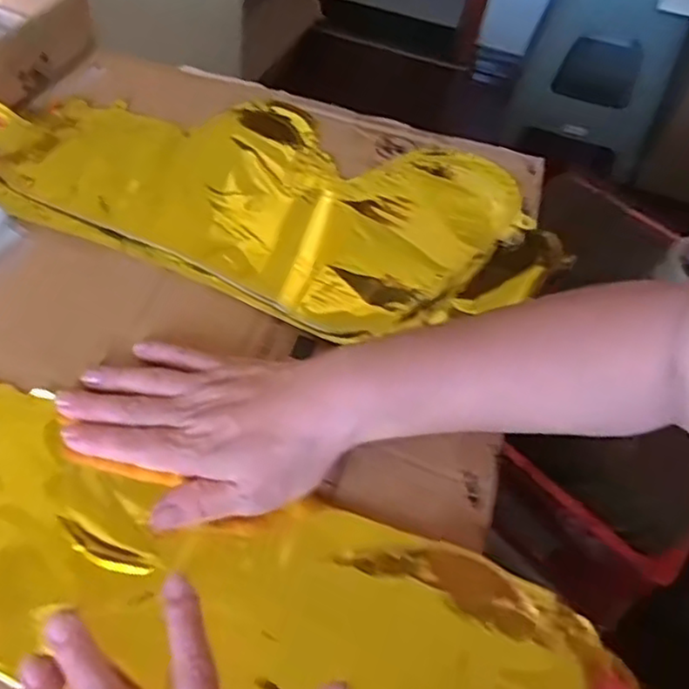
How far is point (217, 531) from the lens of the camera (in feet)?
1.27

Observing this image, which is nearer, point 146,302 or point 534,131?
point 146,302

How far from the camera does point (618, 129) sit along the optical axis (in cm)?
193.3

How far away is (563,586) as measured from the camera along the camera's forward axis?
2.711ft

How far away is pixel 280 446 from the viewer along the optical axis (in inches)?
14.51

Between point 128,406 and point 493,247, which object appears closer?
point 128,406

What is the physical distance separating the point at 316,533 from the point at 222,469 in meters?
0.06

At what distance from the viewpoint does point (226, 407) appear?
0.39 meters

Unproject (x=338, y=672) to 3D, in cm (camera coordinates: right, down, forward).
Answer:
(-0.6, 15.0, 36.3)

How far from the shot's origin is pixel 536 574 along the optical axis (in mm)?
828

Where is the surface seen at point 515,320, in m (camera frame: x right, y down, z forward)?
(0.092, -0.018, 0.390)

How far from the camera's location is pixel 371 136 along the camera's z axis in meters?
0.60

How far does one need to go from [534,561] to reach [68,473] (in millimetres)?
591

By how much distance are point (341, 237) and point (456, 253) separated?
9.0cm

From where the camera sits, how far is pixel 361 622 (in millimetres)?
376

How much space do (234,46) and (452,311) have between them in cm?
110.4

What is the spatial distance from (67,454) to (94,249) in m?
0.16

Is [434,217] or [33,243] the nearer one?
[33,243]

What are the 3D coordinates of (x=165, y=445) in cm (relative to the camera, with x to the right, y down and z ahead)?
(-10.1, 5.3, 38.2)

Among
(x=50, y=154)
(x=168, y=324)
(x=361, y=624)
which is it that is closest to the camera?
(x=361, y=624)

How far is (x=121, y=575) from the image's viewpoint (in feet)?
1.19

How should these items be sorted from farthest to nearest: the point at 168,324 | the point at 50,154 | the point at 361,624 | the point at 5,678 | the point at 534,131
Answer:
the point at 534,131 > the point at 50,154 > the point at 168,324 > the point at 361,624 > the point at 5,678

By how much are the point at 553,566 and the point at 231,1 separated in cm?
114.4
